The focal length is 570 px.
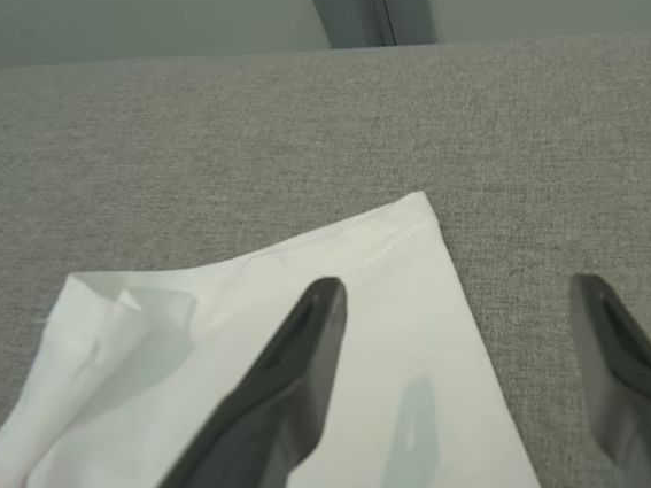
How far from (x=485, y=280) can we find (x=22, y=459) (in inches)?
5.10

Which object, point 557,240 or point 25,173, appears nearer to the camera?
point 557,240

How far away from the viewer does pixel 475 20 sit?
47.0 centimetres

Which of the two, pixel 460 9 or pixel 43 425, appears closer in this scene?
pixel 43 425

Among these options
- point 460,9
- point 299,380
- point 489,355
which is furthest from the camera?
point 460,9

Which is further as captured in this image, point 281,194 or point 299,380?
point 281,194

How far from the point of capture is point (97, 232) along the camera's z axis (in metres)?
0.207

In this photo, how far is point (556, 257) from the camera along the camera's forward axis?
0.153 metres

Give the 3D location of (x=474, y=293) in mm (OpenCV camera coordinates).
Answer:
(42, 14, 154)

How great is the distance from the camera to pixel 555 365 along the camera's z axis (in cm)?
13.7

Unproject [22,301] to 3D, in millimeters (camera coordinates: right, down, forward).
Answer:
(-94, 18, 198)

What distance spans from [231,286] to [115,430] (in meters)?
0.049

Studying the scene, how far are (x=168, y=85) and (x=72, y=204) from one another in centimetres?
6.4

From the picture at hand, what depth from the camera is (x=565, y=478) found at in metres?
0.123

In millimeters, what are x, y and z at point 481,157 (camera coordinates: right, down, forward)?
(51, -28, 179)

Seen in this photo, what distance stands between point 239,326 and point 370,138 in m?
0.078

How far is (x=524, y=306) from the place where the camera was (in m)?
0.148

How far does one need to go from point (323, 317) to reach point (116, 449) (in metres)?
0.092

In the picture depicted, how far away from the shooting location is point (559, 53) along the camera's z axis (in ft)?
0.656

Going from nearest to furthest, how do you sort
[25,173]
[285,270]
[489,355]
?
[489,355] → [285,270] → [25,173]

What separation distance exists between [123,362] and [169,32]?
44.9cm

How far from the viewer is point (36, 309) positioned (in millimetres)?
195

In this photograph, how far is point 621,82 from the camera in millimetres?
183
